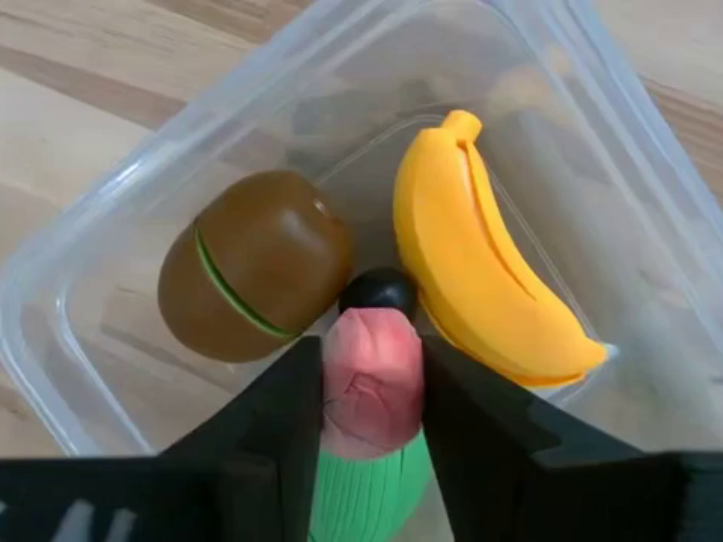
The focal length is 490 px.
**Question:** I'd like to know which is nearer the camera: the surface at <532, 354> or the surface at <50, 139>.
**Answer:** surface at <532, 354>

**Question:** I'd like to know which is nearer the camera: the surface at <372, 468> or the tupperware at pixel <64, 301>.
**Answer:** surface at <372, 468>

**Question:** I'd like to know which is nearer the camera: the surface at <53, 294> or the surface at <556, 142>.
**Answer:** surface at <556, 142>

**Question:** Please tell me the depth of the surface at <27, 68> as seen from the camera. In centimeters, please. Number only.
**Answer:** 18.9

